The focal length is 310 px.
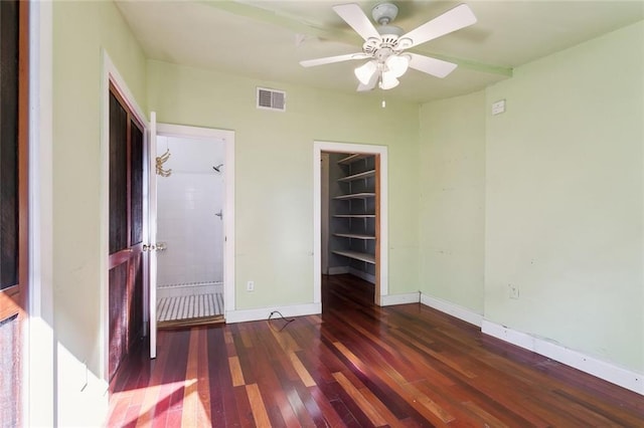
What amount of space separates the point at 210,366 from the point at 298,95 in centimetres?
282

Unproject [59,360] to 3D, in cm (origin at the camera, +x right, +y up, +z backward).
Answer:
(-106, -59, -124)

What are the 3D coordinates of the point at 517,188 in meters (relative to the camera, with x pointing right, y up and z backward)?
(1.82, 0.24, -2.85)

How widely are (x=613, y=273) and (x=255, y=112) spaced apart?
3.42 meters

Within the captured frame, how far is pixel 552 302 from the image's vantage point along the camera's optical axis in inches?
101

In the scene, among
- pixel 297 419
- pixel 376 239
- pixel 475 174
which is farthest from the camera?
pixel 376 239

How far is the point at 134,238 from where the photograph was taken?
2.57 metres

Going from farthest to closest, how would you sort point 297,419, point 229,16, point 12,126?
point 229,16, point 297,419, point 12,126

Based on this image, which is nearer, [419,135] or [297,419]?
[297,419]

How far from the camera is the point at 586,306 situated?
236cm

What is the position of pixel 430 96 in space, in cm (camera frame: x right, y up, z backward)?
(130, 141, -367)

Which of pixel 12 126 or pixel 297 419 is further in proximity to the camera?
pixel 297 419

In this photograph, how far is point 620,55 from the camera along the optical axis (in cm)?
218

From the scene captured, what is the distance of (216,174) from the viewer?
4.68 metres

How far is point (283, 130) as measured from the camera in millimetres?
3430

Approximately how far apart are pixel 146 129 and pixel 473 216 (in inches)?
135

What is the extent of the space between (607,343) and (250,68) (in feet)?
12.3

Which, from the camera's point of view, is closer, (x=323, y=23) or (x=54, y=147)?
(x=54, y=147)

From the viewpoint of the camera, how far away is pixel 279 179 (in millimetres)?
3428

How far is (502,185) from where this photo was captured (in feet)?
9.80

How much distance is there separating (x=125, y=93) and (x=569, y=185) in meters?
3.44

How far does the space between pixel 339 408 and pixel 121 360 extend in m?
1.62

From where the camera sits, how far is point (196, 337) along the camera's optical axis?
2.89m
